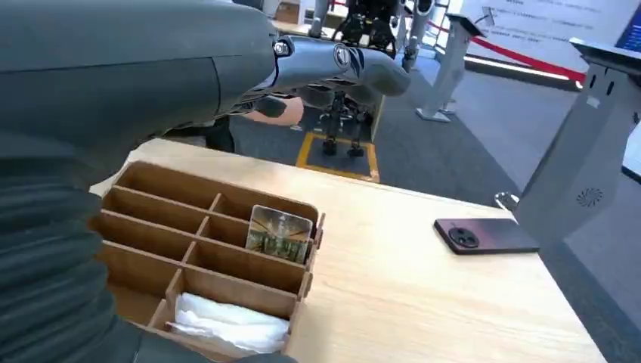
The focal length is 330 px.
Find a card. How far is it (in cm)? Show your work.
Location: (279, 233)
Edges: (249, 225), (311, 243)
Size in the image = √((311 − 249)² + (243 − 225)²) = 65 px
Real size ≈ 5.5 cm
Depth = focal length × real size / size in the image = 330 × 5.5 / 65 = 27.9 cm
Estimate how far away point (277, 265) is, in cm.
26.8
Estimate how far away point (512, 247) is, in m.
0.51
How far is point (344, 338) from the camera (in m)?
0.34
